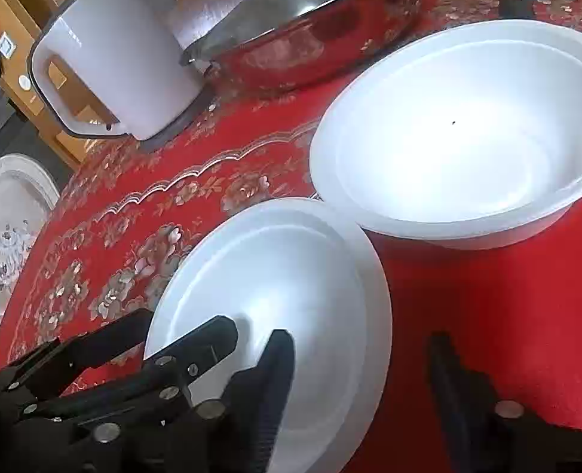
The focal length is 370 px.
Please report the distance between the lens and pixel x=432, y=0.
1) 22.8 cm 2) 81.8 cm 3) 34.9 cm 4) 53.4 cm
3

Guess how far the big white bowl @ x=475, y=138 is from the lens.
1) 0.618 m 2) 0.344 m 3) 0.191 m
3

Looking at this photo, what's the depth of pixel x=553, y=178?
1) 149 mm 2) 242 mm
1

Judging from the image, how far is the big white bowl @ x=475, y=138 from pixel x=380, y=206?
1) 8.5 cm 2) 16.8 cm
1

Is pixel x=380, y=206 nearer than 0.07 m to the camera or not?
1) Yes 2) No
2

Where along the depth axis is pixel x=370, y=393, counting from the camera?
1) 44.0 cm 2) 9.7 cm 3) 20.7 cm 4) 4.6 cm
2

